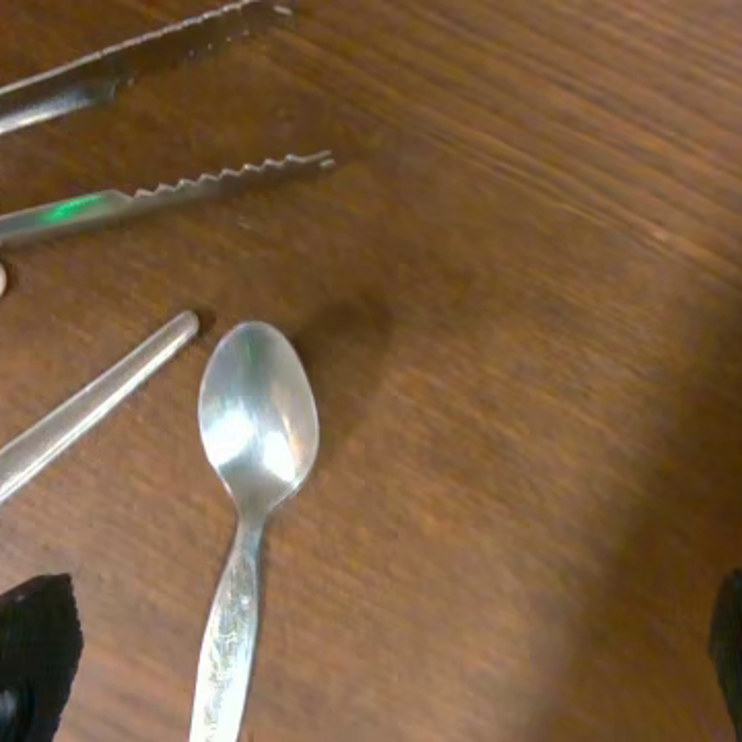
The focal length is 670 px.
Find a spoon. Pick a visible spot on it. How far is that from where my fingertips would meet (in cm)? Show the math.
Where the fingertips would meet: pixel (393, 609), depth ≈ 9.5 cm
Spoon: pixel (258, 402), depth ≈ 13.8 cm
Ahead = object depth - fingertip depth = 13.8 - 9.5 = 4.3 cm
Right of the fingertips ≈ -2.8 cm
Down from the fingertips ≈ -2.7 cm
Total distance = √(ahead² + right² + down²) = √(4.3² + (-2.8)² + (-2.7)²) = 5.8 cm
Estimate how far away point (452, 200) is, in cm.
17.0
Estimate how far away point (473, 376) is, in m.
0.16
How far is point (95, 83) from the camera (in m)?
0.17
